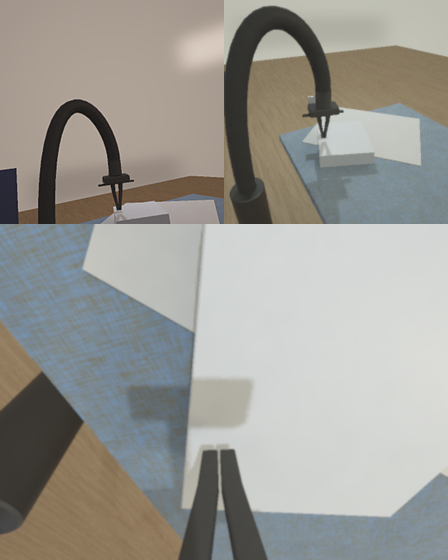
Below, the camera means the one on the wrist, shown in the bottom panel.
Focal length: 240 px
[request] Please report how much more distance separates the camera from point (334, 529) than from point (282, 328).
A. 22.7cm B. 13.9cm
[reply] A
[request] Length of the straight line joining point (387, 404) and the box at (322, 364)?
A. 9.8cm B. 4.8cm C. 20.0cm D. 2.3cm
[reply] B
[request] depth from camera for point (30, 328)
A. 22.4cm B. 51.0cm C. 14.8cm D. 33.8cm
[reply] C
[request] Guess how far the box at (322, 364) is from the lens.
A. 51.0cm B. 108.7cm C. 11.3cm D. 24.0cm
[reply] C
[request] How much extra depth does point (141, 478) have over point (447, 260)?
A. 10.0cm B. 15.7cm
[reply] B
